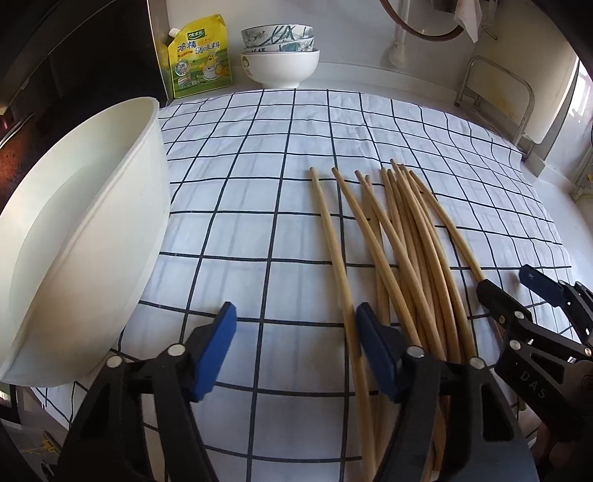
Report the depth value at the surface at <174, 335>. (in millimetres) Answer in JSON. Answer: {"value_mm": 113}
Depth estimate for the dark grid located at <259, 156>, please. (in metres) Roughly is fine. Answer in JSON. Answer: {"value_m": 0.20}
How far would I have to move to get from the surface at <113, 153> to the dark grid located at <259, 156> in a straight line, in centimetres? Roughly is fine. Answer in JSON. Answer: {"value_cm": 18}
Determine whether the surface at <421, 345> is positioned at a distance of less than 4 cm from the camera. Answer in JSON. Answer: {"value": false}
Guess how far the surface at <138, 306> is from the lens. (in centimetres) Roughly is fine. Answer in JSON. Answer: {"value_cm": 12}
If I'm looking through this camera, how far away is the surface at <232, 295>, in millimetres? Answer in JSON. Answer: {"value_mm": 128}
